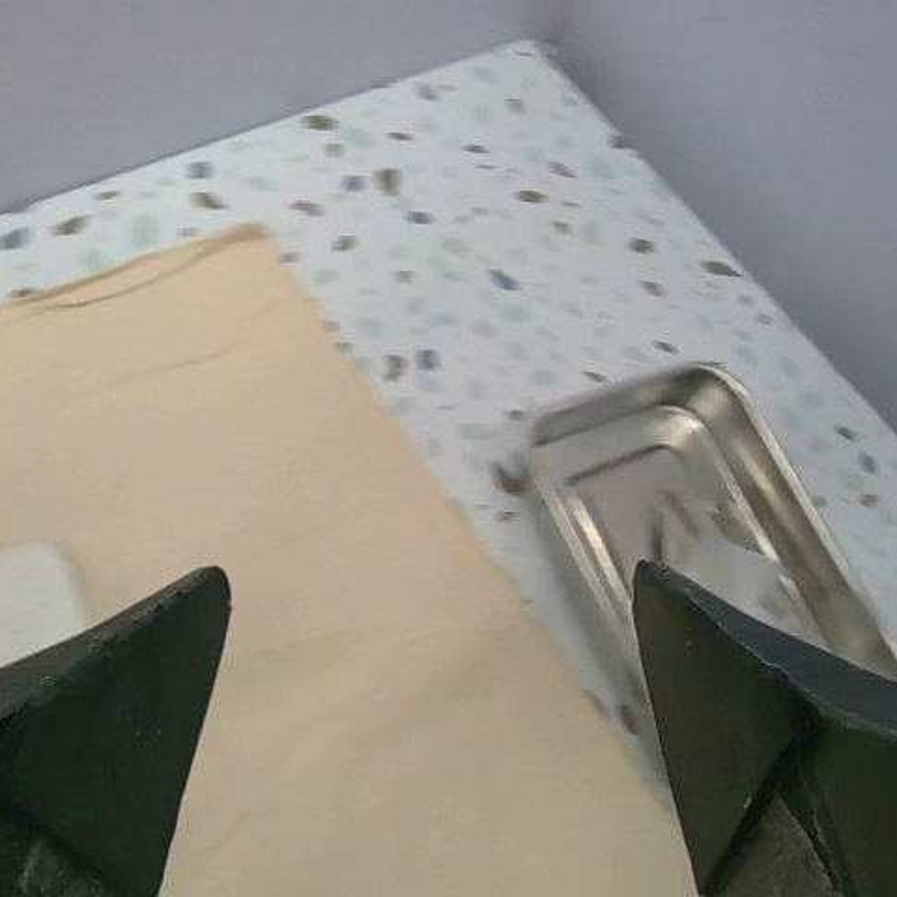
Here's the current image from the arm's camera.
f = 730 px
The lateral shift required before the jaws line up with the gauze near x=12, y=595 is 20.2 cm left.
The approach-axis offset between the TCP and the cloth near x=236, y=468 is 17.8 cm.
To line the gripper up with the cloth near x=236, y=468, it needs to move 11.8 cm left.
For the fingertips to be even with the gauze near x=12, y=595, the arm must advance 9.3 cm.
